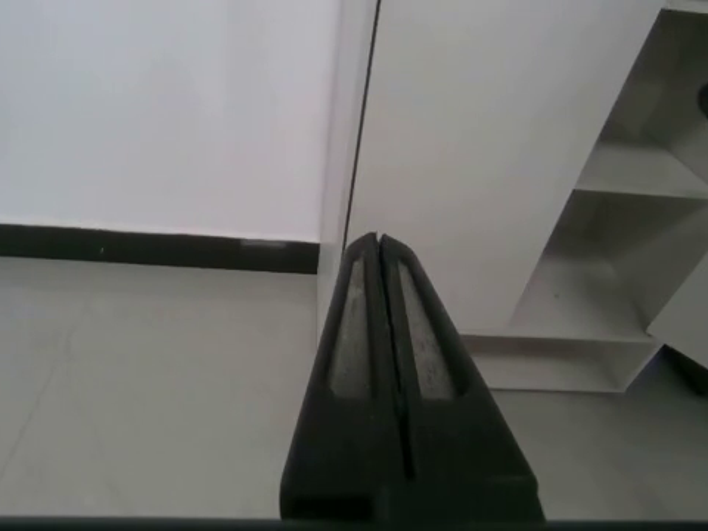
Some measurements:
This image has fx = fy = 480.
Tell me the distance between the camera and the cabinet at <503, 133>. 519 millimeters
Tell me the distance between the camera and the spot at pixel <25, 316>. 789 millimeters
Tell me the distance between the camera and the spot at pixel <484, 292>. 671 millimeters
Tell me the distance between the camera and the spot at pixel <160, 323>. 815 millimeters
